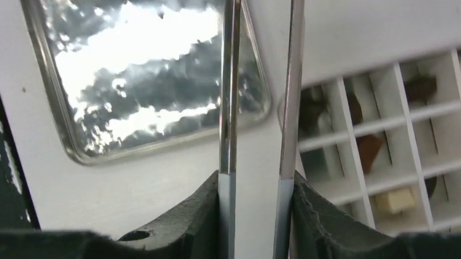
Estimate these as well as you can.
Operator: Which way is the shiny silver tray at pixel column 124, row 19, left or right of the gripper jaws?
A: right B: left
Robot: B: left
Operator: Tell me the distance between the camera and the shiny silver tray.
A: 7.2 cm B: 27.3 cm C: 14.1 cm
Robot: B: 27.3 cm
